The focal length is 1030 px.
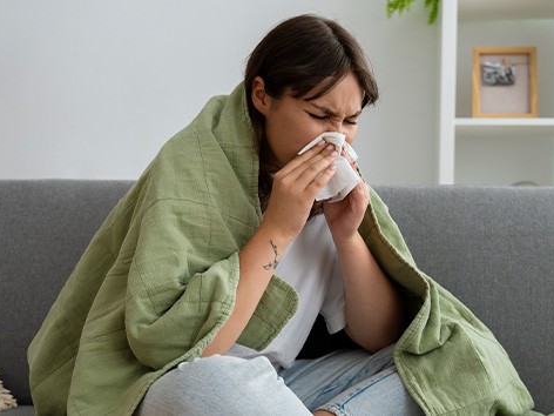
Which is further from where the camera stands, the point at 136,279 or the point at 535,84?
the point at 535,84

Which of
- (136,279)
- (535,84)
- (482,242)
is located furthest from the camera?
(535,84)

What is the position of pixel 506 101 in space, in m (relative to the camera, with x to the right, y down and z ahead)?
(0.65, -0.30, 2.88)

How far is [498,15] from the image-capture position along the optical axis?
2991mm

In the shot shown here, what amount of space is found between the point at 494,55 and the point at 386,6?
1.17ft

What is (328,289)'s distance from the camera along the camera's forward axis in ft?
5.61

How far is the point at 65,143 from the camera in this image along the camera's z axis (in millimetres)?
3232

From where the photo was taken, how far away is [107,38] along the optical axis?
125 inches

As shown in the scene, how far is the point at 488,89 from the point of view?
9.45 ft

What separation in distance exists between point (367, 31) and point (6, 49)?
44.8 inches

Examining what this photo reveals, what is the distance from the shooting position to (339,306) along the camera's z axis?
5.56 ft

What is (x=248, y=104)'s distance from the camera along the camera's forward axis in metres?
1.66

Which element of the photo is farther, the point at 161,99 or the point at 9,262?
the point at 161,99

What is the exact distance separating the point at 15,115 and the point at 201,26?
66 centimetres

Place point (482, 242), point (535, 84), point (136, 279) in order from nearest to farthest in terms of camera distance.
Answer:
point (136, 279) → point (482, 242) → point (535, 84)

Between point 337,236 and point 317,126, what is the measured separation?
0.19 m

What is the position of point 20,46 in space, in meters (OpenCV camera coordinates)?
(-0.80, -0.51, 3.24)

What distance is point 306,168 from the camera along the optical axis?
153cm

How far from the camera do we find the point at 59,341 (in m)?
1.63

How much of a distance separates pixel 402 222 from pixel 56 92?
1633 mm

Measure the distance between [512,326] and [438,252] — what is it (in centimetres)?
19

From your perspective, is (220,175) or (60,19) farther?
(60,19)

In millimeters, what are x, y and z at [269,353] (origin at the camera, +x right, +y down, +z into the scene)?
(-12, 226, 1601)
